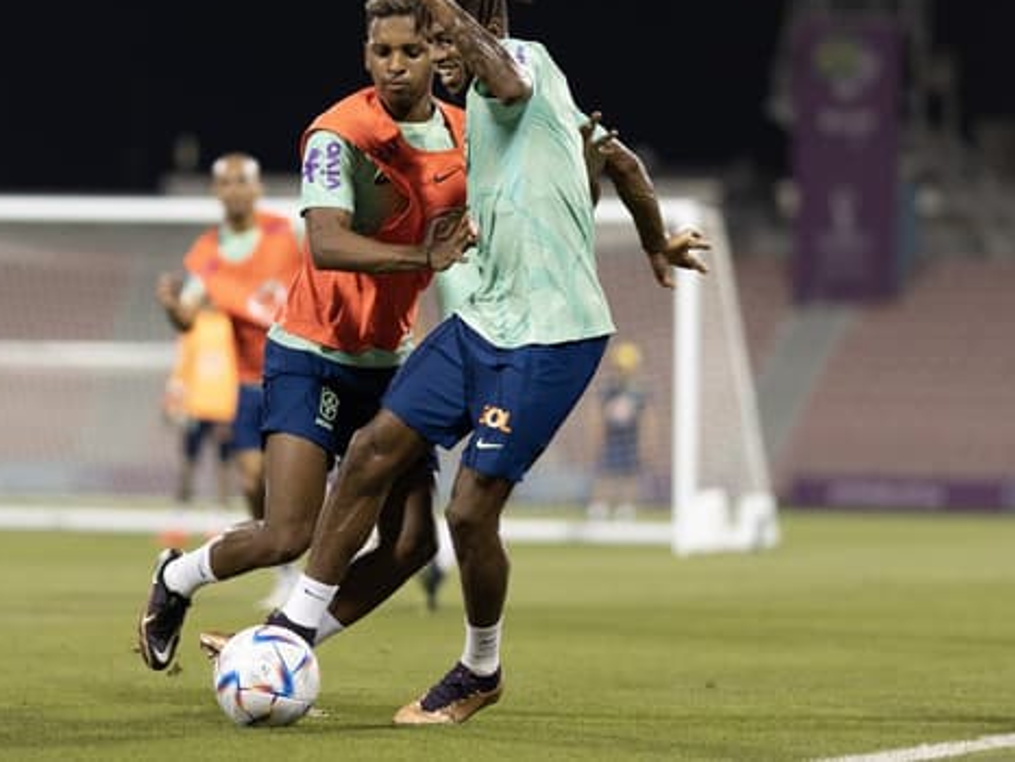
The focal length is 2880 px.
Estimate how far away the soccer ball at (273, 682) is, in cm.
840.6
